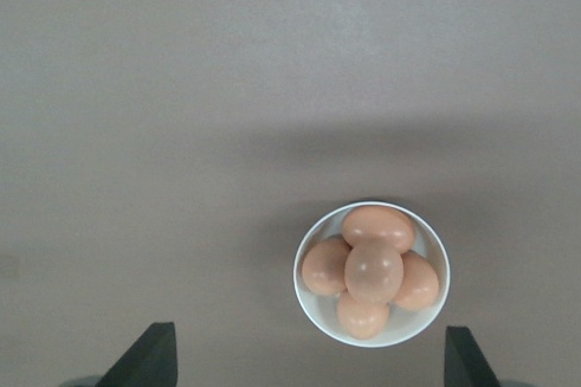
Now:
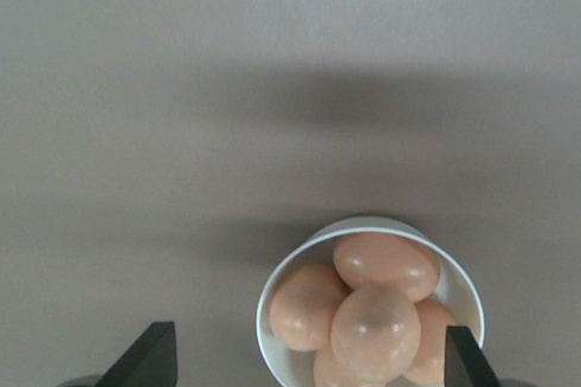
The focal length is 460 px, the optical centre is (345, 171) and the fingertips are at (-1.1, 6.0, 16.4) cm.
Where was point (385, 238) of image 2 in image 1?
[377, 211]
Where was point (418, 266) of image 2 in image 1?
[401, 230]
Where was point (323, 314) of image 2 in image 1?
[338, 266]
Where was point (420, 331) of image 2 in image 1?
[403, 268]
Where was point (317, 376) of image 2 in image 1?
[340, 314]
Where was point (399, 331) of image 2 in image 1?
[388, 266]
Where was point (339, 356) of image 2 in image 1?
[352, 293]
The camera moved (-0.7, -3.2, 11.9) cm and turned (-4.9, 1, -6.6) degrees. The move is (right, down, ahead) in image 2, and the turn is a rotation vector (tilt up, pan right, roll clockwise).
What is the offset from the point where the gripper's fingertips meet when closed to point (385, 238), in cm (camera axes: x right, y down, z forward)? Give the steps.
In image 1: (377, 211)
Lens distortion: small
Without the rotation = (377, 211) rotated by (4.9, -1, 6.6) degrees = (366, 175)
Disparity in y = 175 - 238 = -63 px
Pixels from centre = 175 - 171 = 4 px
Depth = (focal length * move down - pixels from centre * move ahead) / disparity = (460 * (-3.2) - 4 * 11.9) / (-63) = (-1472 - 47.6) / (-63) = -1519.6 / (-63) = 24.1 cm
Right of the camera = (x - centre x) * depth / focal length = (385 - 345) * 24.1 / 460 = 2.1 cm
Down from the camera = (y - centre y) * depth / focal length = (238 - 171) * 24.1 / 460 = 3.5 cm
From the fingertips = (right, down, depth) - fingertips = (2.1, 3.5, 24.1) - (-1.1, 6.0, 16.4) = (3.2, -2.5, 7.7) cm
Between the fingers? no
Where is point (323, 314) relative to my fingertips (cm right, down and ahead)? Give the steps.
In image 1: (338, 266)
Lens distortion: small
Without the rotation = (338, 266) rotated by (4.9, -1, 6.6) degrees = (322, 224)
Disparity in y = 224 - 314 = -90 px
Pixels from centre = 224 - 171 = 53 px
Depth = (focal length * move down - pixels from centre * move ahead) / disparity = (460 * (-3.2) - 53 * 11.9) / (-90) = (-1472 - 630.7) / (-90) = -2102.7 / (-90) = 23.4 cm
Right of the camera = (x - centre x) * depth / focal length = (323 - 345) * 23.4 / 460 = -1.1 cm
Down from the camera = (y - centre y) * depth / focal length = (314 - 171) * 23.4 / 460 = 7.3 cm
From the fingertips = (right, down, depth) - fingertips = (-1.1, 7.3, 23.4) - (-1.1, 6.0, 16.4) = (0.0, 1.3, 7.0) cm
Between the fingers? no
